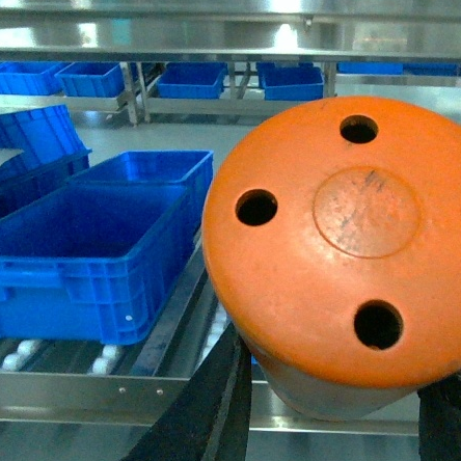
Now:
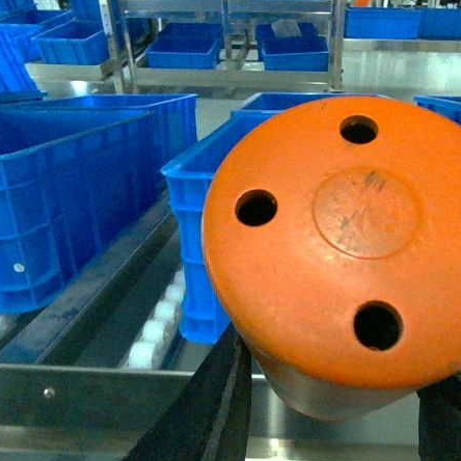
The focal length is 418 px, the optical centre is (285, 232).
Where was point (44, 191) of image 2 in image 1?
[141, 270]
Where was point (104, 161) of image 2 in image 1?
[165, 237]
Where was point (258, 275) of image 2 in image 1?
moved
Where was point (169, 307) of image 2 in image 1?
[216, 339]
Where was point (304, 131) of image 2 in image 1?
moved
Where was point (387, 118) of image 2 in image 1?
on the gripper
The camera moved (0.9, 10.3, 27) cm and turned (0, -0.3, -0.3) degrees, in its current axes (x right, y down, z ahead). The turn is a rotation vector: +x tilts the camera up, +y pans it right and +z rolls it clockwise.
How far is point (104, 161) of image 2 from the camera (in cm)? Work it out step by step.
In image 1: (165, 237)
Lens distortion: small
With the camera's turn undone = (165, 237) rotated by (0, 0.3, 0.3) degrees = (167, 236)
Shift in y = 236 - 161 = 75 px
Pixels from centre = 236 - 232 = 4 px
Depth = (focal length × move down - pixels from centre × move ahead) / shift = (418 × 10.3 - 4 × 27) / 75 = (4305.4 - 108) / 75 = 4197.4 / 75 = 56.0 cm
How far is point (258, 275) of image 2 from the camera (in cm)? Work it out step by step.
In image 1: it moved, so can't triangulate
Estimated depth ≈ 6.3 cm
